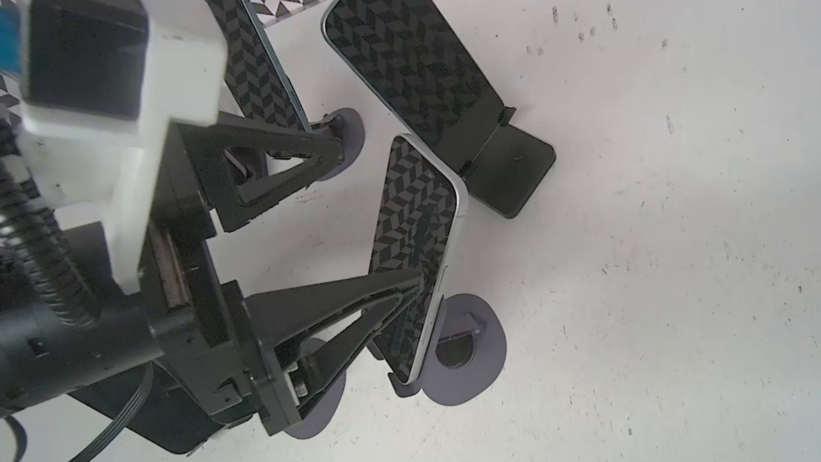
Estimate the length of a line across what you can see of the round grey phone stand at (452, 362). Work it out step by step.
Real span ≈ 8.4 cm
Edges: (427, 397), (492, 309)
Span in the image = sqrt((492 - 427)^2 + (397 - 309)^2) = 109 px
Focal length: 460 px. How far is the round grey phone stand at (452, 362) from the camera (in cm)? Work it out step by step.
Distance = focal length * real span / span in the image = 460 * 8.4 / 109 = 35.4 cm
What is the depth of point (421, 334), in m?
0.281
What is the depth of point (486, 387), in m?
0.354
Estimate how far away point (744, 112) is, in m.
0.347
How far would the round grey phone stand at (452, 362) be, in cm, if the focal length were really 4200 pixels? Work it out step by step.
Distance = focal length * real span / span in the image = 4200 * 8.4 / 109 = 323.7 cm
